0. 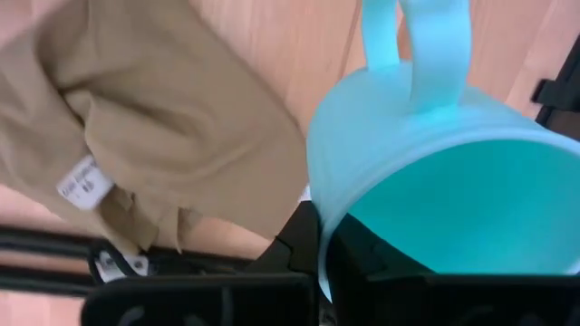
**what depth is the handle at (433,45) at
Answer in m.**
0.070 m or so.

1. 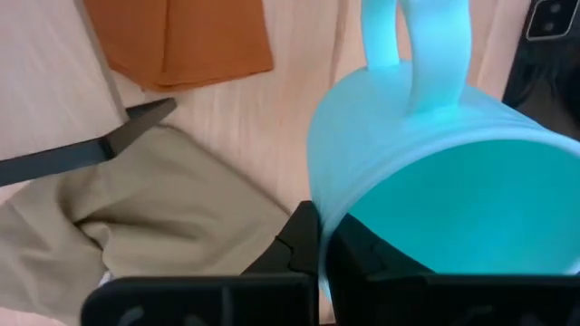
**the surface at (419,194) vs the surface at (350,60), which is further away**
The surface at (350,60) is deeper.

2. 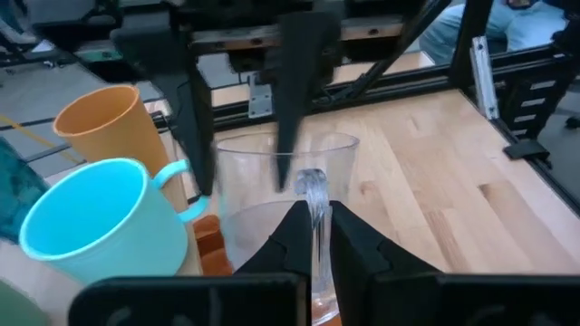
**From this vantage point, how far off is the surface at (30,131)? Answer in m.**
Depth: 2.473 m.

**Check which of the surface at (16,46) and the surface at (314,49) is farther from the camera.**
That would be the surface at (16,46).

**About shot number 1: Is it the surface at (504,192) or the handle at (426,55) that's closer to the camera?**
I'd say the handle at (426,55).

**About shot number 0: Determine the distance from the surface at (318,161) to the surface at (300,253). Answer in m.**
Roughly 0.046 m in a straight line.

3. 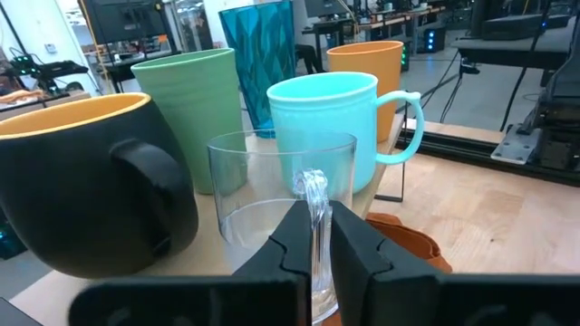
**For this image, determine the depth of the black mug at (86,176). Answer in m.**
It's 0.149 m away.

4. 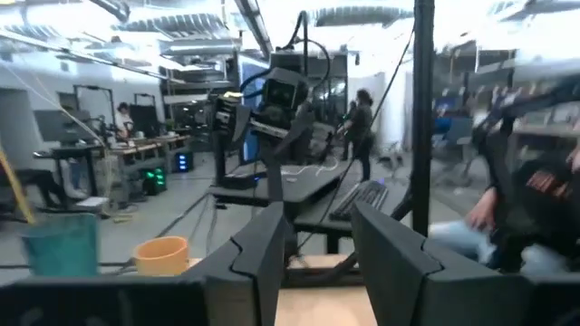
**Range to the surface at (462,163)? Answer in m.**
Its depth is about 3.978 m.

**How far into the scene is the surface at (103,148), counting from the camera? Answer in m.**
It's 4.115 m away.

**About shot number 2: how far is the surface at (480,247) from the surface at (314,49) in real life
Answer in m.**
approx 0.373 m

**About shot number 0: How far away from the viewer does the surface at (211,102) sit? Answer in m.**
Roughly 0.282 m from the viewpoint.

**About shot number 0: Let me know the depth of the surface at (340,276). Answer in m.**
Maybe 0.077 m.

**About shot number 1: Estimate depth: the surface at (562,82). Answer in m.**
About 0.349 m.

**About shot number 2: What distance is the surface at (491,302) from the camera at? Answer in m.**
About 0.036 m from the camera.

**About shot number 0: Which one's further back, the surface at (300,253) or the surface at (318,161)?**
The surface at (318,161).

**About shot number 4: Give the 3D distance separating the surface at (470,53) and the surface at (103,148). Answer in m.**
I get 5.312 m.

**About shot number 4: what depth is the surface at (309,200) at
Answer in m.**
It's 1.233 m away.

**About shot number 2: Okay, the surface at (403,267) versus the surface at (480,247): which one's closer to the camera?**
The surface at (403,267), it seems.

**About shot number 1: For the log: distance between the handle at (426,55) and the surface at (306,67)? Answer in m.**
Approximately 0.249 m.

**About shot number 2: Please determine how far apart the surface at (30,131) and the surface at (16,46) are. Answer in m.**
roughly 1.669 m

